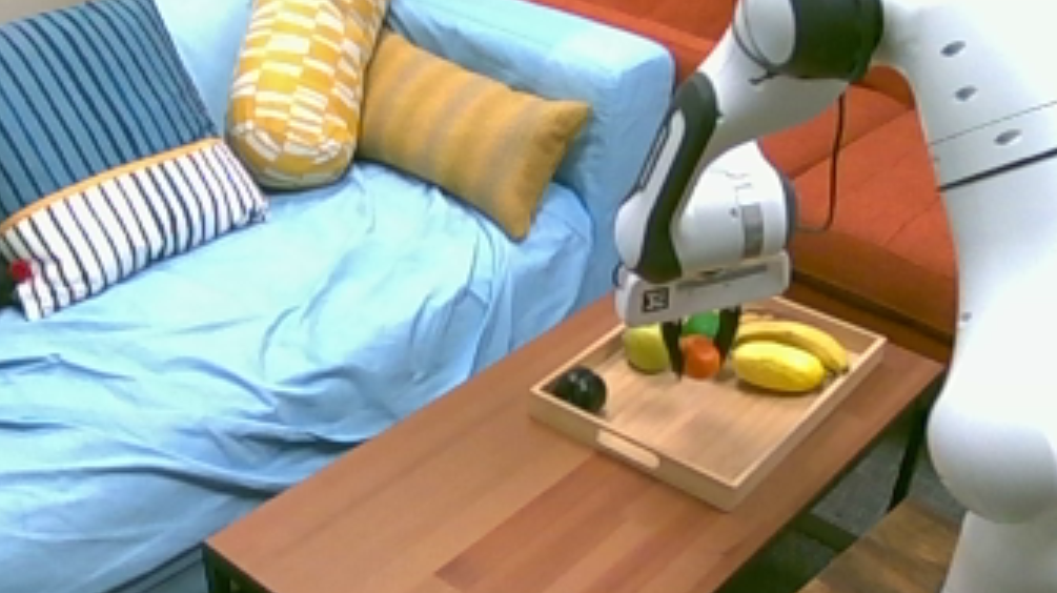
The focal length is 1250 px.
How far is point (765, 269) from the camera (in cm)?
140.8
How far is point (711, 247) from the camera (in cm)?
121.2
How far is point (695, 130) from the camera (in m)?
1.092
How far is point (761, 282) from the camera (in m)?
1.415
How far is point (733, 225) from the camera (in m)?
1.211
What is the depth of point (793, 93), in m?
1.034
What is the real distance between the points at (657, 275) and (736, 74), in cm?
23.1
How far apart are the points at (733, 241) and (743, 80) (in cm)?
20.3
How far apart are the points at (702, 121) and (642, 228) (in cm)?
15.3
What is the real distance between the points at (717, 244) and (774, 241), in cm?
6.3
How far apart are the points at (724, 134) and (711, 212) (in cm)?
14.0
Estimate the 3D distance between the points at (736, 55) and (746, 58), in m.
0.013
